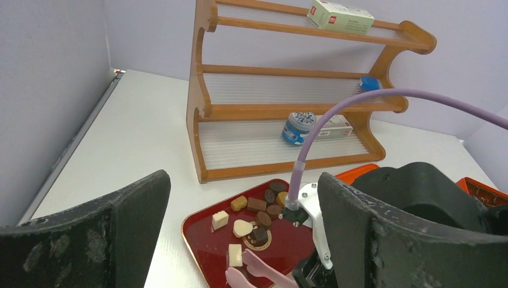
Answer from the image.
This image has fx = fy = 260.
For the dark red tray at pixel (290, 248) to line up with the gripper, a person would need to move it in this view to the left.
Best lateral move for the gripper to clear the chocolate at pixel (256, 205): left.
